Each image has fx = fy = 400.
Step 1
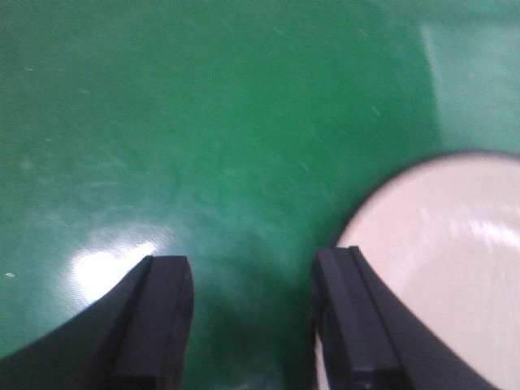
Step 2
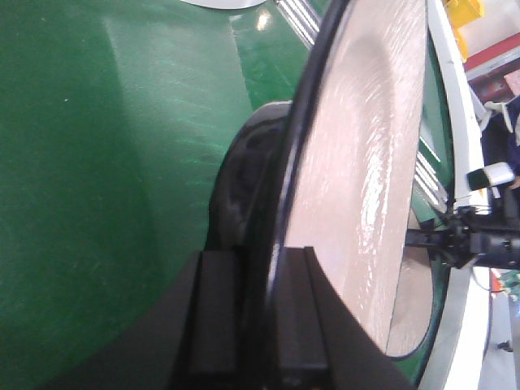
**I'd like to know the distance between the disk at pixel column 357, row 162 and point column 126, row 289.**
Approximately 179 millimeters.

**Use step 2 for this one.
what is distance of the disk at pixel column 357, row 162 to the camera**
Approximately 218 millimeters.

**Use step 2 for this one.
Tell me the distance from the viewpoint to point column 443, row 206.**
Approximately 764 millimeters.

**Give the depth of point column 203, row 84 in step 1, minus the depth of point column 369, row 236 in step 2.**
47 millimeters.

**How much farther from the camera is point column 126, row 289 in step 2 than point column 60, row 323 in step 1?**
66 millimeters.

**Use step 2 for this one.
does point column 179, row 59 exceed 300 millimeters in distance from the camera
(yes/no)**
Yes.

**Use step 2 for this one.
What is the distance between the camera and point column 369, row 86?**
Approximately 196 millimeters.

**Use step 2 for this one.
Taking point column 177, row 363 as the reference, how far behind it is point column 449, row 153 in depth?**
Approximately 798 millimeters.

